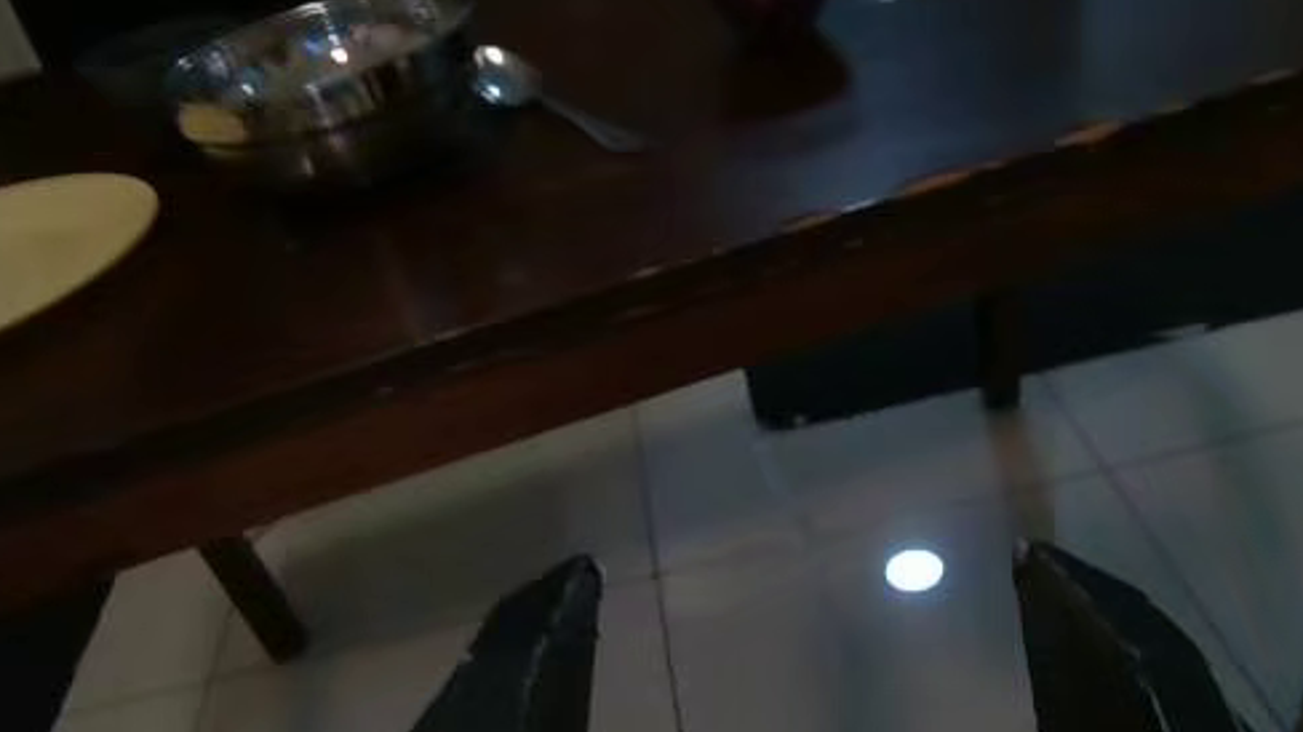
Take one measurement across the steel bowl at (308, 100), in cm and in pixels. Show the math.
Physical size ≈ 14.6 cm
Opposite edges: (181, 133), (471, 60)
Size in the image = √((471 − 181)² + (133 − 60)²) = 299 px
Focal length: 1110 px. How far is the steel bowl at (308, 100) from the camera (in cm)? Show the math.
Depth = focal length × physical size / size in the image = 1110 × 14.6 / 299 = 54.2 cm
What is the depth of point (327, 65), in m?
0.596
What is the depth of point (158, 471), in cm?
44.4
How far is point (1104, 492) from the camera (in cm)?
123.7
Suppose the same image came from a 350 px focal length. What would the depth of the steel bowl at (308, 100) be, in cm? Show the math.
Depth = focal length × physical size / size in the image = 350 × 14.6 / 299 = 17.1 cm
